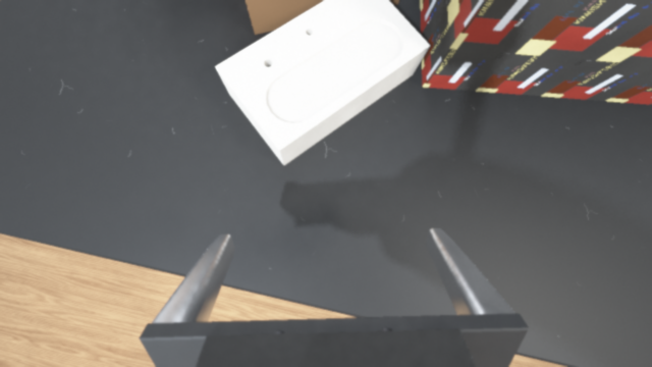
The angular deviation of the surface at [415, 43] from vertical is 90 deg.
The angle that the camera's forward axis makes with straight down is 13 deg.
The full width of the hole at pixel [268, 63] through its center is 0.6 centimetres.
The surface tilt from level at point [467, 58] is 90 deg.
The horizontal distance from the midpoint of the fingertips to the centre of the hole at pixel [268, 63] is 11.8 centimetres.
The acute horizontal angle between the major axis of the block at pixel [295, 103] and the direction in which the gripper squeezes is 36 deg.
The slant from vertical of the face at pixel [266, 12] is 0 deg.
